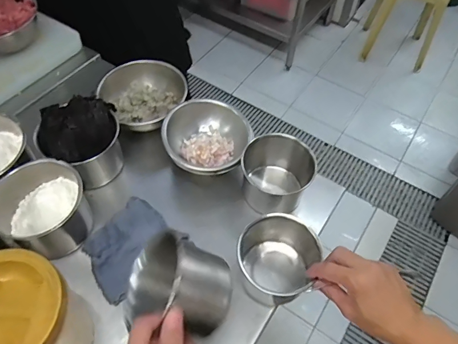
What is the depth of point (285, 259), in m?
0.512
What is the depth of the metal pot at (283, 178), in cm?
65.7
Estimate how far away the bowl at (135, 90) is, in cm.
74.9
